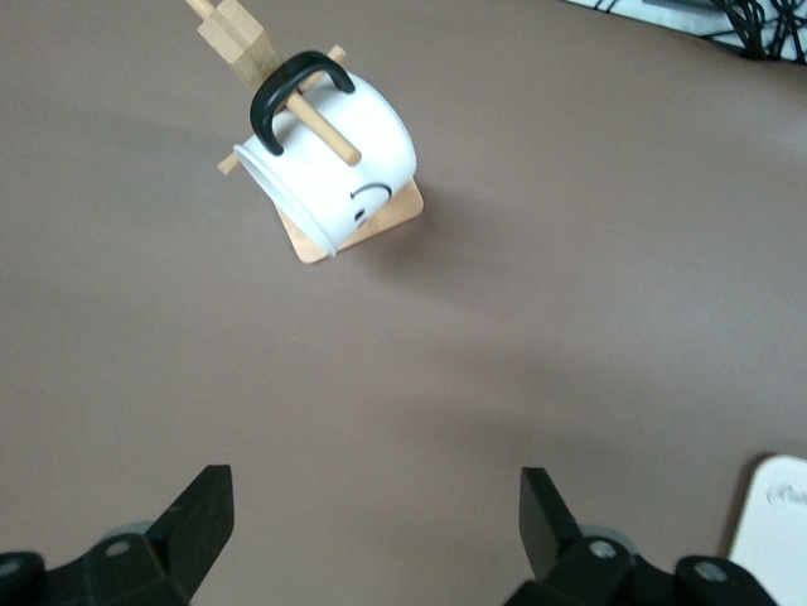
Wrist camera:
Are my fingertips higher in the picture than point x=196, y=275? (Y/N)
N.
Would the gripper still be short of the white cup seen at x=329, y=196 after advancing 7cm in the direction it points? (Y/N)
Y.
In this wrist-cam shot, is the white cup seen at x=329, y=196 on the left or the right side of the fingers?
I'm going with left.
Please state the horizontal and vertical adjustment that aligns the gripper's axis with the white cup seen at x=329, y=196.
Shift 3.7cm left and 11.8cm up.
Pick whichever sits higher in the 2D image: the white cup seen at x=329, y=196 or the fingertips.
In the 2D image, the white cup seen at x=329, y=196 appears higher than the fingertips.
